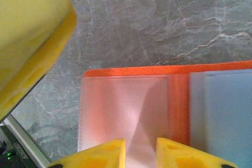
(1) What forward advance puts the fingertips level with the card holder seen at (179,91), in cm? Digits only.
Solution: 1.0
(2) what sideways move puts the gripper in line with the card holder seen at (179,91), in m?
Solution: right by 0.019
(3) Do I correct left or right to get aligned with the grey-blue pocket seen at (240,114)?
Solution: right
